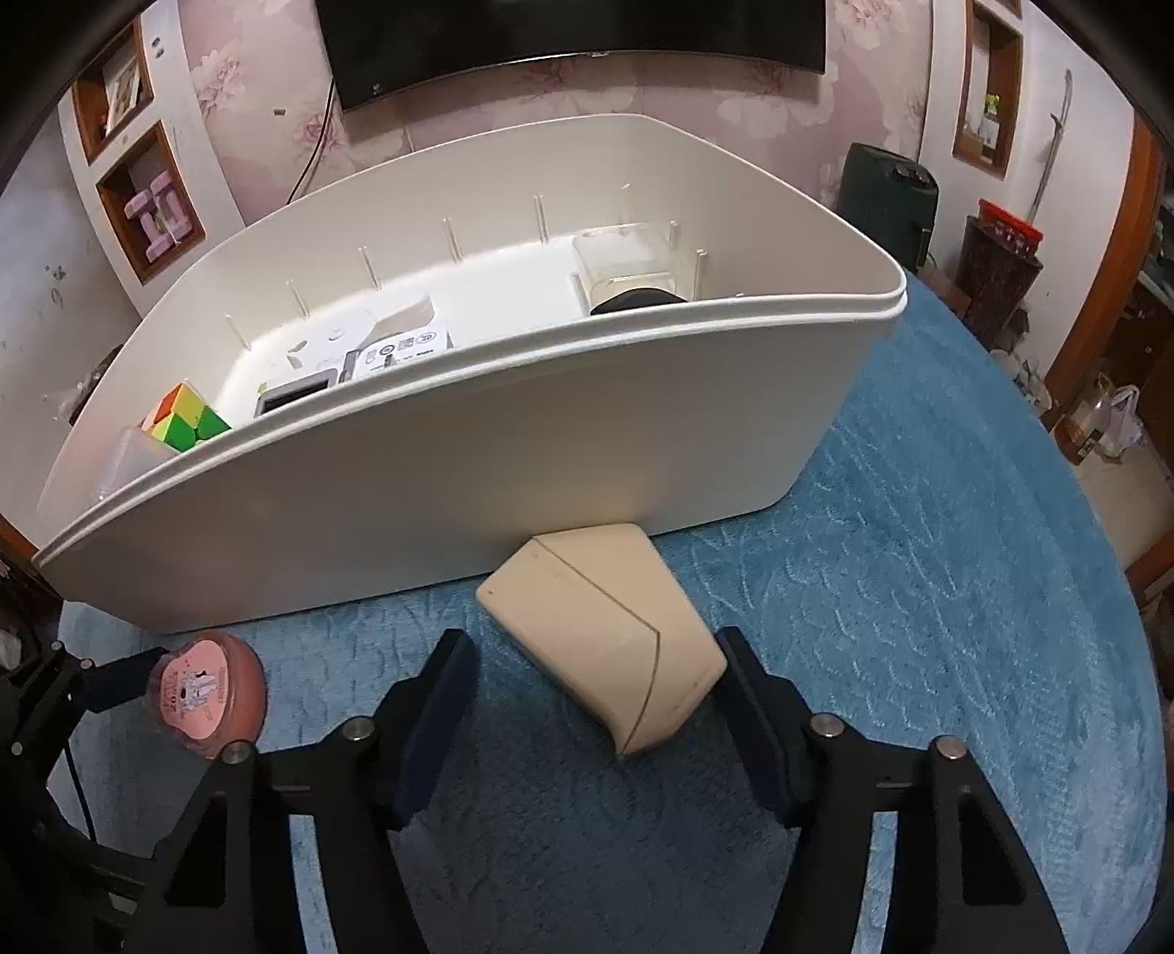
I'd like to know the width of the beige wedge-shaped box. Measure in centimeters. No need to be exact. Format: JSON
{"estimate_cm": 4}
How far is the beige wedge-shaped box from me, looking through this camera? Measure in centimeters. No need to be exact. Format: JSON
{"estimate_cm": 10}
What distance is the dark appliance from the camera at? Measure in centimeters. No need to be exact. Format: JSON
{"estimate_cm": 66}
Length of the straight line joining the beige wedge-shaped box @ (608,630) and the dark appliance @ (888,197)? Measure in centimeters. No need to be exact. Format: JSON
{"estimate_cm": 113}
